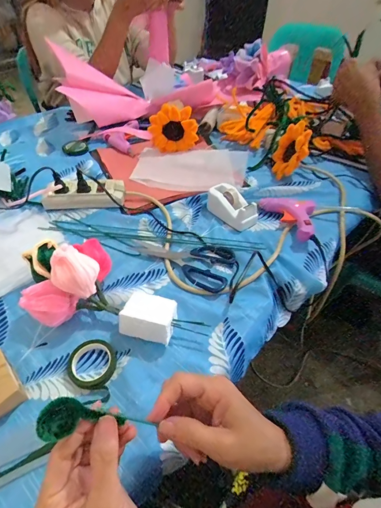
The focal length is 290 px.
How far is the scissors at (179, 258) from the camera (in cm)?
48.5
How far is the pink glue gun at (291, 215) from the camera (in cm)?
53.1
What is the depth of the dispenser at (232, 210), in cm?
54.8
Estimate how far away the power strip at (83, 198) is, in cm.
57.3
